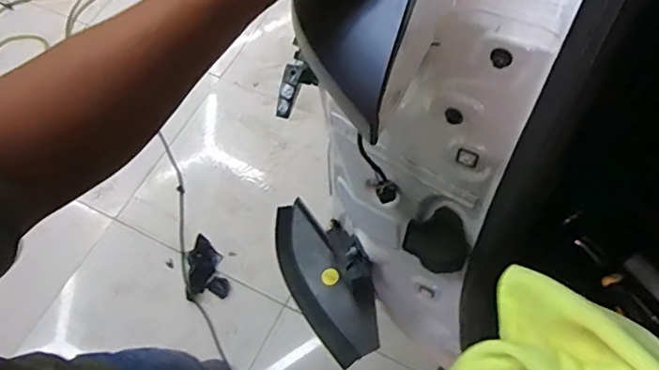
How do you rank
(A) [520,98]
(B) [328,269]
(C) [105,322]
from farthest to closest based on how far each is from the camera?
(C) [105,322] > (B) [328,269] > (A) [520,98]

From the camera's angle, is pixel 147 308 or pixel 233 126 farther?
pixel 233 126

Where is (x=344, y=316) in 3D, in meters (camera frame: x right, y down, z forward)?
(0.021, 0.192, 0.792)

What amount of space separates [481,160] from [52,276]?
4.763 ft

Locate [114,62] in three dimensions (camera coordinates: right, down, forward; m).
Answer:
(-0.138, -0.079, 0.350)

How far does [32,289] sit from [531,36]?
157.2 centimetres

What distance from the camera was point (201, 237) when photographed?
64.21 inches

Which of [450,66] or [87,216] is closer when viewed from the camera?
[450,66]

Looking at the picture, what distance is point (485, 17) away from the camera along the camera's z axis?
41.6 centimetres

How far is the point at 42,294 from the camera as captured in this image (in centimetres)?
155.1

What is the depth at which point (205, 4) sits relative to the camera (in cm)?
33.9

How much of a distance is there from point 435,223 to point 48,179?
380 mm

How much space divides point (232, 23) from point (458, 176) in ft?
0.915

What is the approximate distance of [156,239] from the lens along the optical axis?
161.7cm

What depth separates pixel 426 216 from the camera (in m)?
0.597

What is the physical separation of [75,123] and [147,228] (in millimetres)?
1371

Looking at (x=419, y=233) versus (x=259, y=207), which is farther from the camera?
(x=259, y=207)

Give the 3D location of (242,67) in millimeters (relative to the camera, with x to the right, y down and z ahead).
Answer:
(-301, -409, 1884)

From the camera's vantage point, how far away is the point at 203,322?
1506 millimetres

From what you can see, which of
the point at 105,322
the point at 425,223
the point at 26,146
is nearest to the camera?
the point at 26,146

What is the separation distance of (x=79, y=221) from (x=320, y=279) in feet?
3.608

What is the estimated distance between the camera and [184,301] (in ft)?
5.051

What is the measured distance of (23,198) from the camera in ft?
1.150
